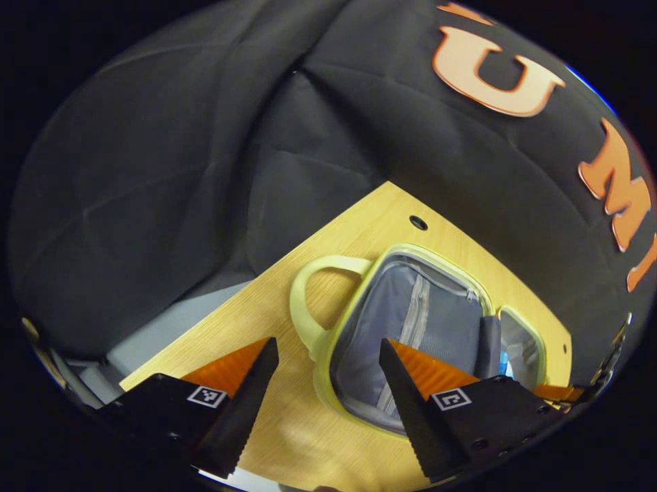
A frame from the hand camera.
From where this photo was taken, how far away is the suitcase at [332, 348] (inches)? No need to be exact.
About 8 inches.
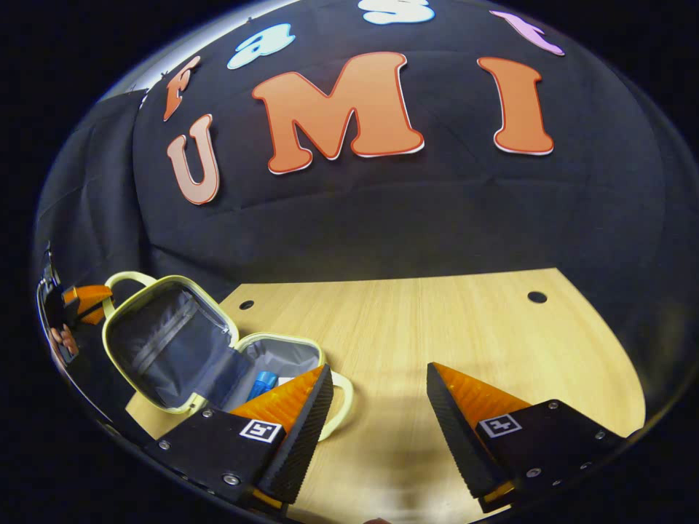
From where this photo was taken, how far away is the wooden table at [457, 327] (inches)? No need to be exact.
About 17 inches.
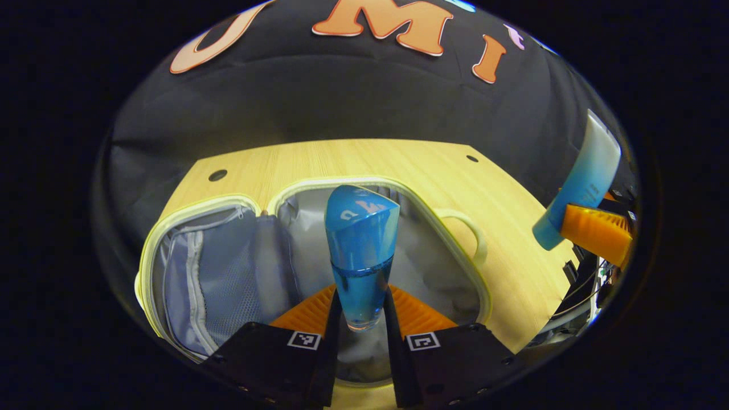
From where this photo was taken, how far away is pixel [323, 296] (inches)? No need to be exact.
About 5 inches.
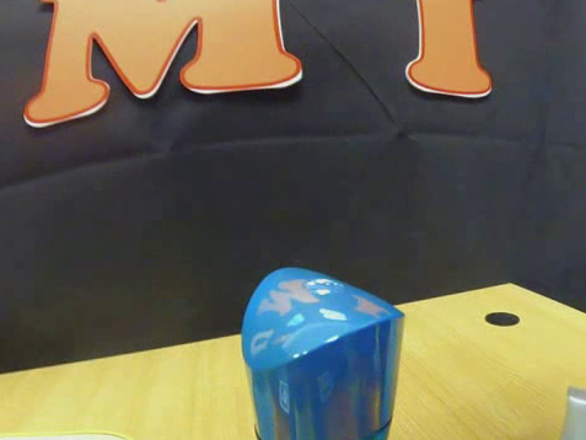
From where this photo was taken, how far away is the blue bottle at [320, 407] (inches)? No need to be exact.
About 3 inches.
